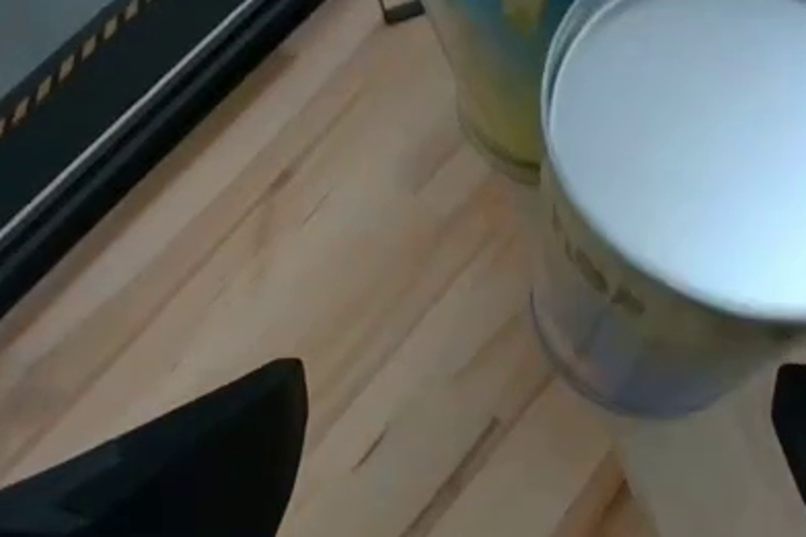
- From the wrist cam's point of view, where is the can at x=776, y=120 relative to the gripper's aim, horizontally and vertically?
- Jog 0.032 meters to the right and 0.044 meters up.
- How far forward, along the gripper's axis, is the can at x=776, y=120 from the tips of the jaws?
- Approx. 0.006 meters.
